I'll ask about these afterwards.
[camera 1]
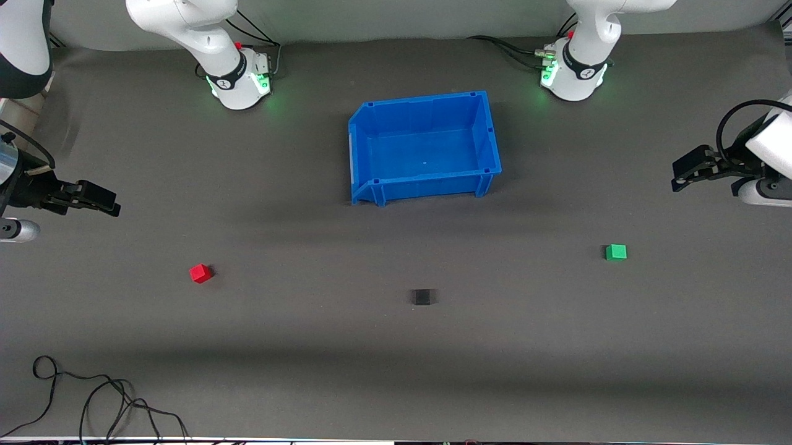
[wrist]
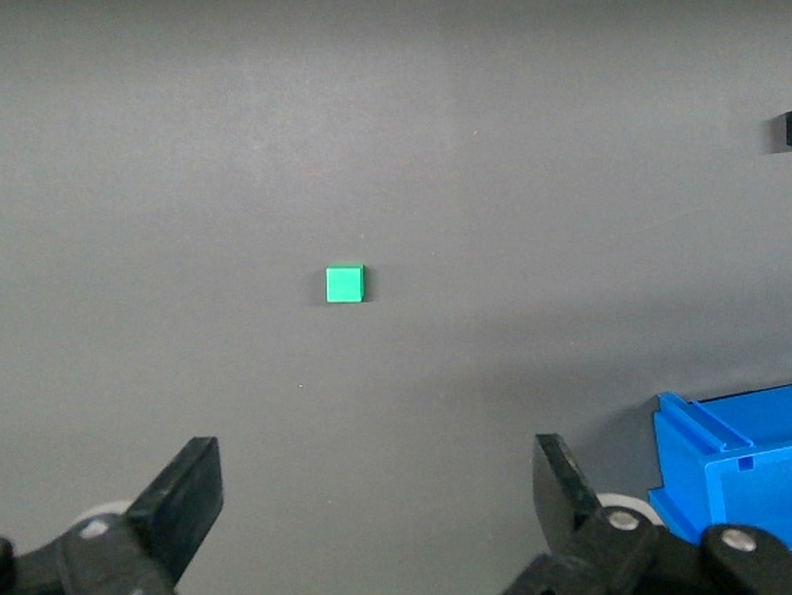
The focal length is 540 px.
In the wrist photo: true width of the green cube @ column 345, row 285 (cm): 4.1
